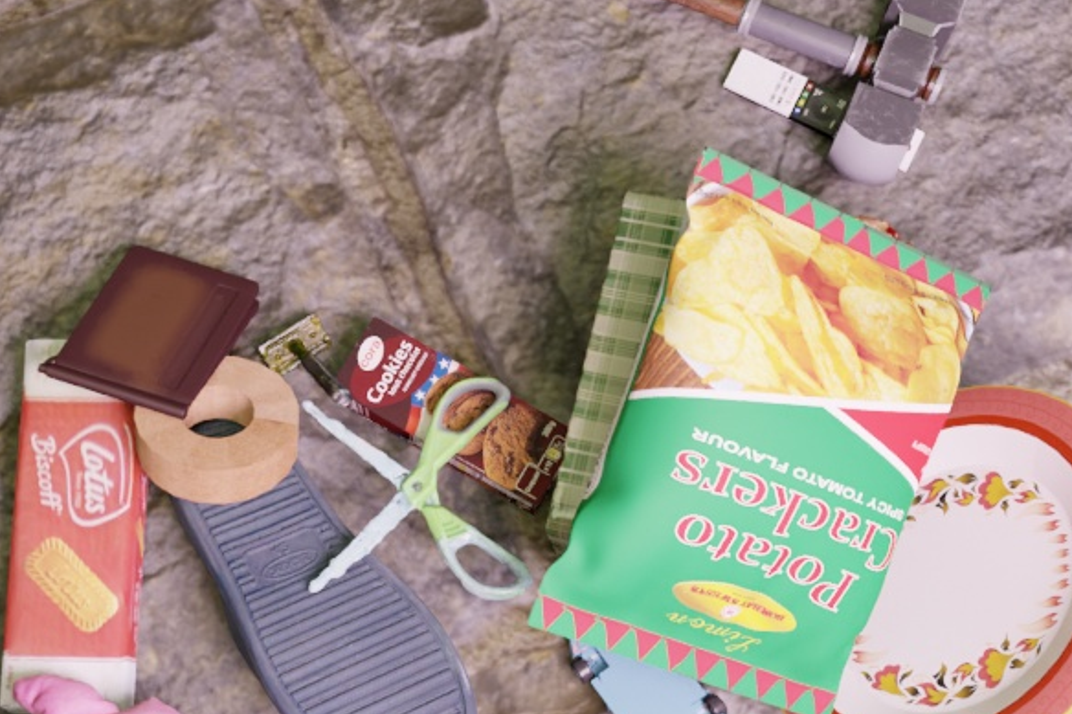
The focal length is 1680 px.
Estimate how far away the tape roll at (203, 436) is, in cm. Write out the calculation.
Edge pixels: (134, 430), (299, 430)
Physical size parallel to the image plane ≈ 9.5 cm
Apparent size = 299 - 134 = 165 px
Depth = focal length × physical size / apparent size = 1680 × 9.5 / 165 = 96.7 cm
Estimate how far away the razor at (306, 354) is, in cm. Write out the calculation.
Edge pixels: (305, 316), (351, 407)
Physical size parallel to the image plane ≈ 6.0 cm
Apparent size = √((351 - 305)² + (407 - 316)²) = 102 px
Depth = focal length × physical size / apparent size = 1680 × 6.0 / 102 = 98.8 cm
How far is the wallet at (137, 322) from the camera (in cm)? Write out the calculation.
Edge pixels: (41, 370), (257, 286)
Physical size parallel to the image plane ≈ 13.7 cm
Apparent size = √((257 - 41)² + (370 - 286)²) = 232 px
Depth = focal length × physical size / apparent size = 1680 × 13.7 / 232 = 99.2 cm
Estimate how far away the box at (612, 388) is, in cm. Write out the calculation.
Edge pixels: (651, 195), (563, 548)
Physical size parallel to the image plane ≈ 20.8 cm
Apparent size = √((651 - 563)² + (548 - 195)²) = 364 px
Depth = focal length × physical size / apparent size = 1680 × 20.8 / 364 = 96.0 cm
